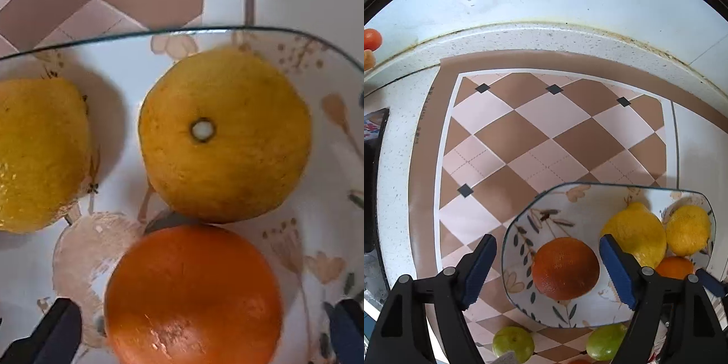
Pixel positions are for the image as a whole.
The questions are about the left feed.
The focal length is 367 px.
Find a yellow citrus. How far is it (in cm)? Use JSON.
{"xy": [225, 135], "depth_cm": 9.4}
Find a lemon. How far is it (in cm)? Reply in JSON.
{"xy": [18, 156], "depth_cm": 10.8}
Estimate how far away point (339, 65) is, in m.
0.12
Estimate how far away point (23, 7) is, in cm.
17.6
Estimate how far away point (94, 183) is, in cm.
16.0
